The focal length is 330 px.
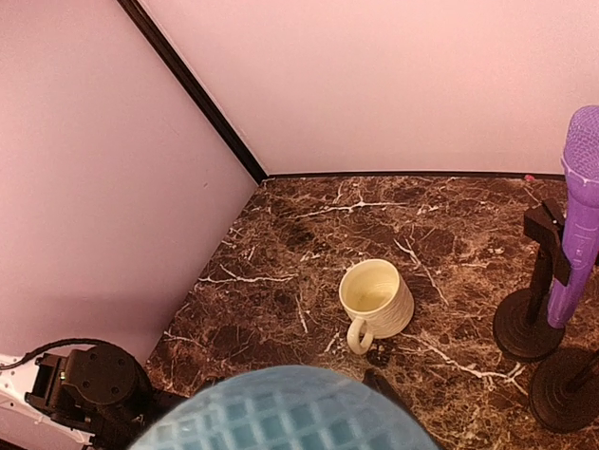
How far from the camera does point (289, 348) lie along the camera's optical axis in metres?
0.54

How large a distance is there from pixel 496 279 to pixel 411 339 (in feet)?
0.53

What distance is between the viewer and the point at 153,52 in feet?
2.25

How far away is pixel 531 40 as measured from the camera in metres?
0.35

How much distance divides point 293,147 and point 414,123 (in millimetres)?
334

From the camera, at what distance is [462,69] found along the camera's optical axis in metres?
0.45

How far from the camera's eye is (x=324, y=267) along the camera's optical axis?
621mm

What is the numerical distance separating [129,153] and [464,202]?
2.369 feet

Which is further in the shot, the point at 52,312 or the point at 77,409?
the point at 52,312

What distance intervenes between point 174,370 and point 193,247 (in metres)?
0.33

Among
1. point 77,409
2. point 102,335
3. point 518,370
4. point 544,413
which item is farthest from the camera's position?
point 102,335

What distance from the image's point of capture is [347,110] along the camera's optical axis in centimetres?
64.6

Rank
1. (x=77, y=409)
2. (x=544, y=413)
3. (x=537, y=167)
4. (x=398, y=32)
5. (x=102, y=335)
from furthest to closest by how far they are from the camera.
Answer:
1. (x=102, y=335)
2. (x=537, y=167)
3. (x=398, y=32)
4. (x=544, y=413)
5. (x=77, y=409)

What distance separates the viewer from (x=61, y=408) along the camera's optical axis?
227mm

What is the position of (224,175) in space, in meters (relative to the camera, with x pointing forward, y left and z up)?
(0.900, 0.212, 0.141)

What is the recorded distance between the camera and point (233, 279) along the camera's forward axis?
71.9cm

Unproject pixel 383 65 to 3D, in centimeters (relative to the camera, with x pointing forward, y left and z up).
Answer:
(52.2, -15.0, 28.3)

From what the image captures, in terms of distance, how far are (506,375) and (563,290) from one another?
7.54 inches

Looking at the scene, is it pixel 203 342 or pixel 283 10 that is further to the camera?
pixel 203 342

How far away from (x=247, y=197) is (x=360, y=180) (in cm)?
37.9

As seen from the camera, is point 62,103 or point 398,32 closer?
point 398,32

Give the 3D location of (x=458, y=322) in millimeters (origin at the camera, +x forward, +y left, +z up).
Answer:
(425, -233, -142)

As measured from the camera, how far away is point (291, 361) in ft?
1.69
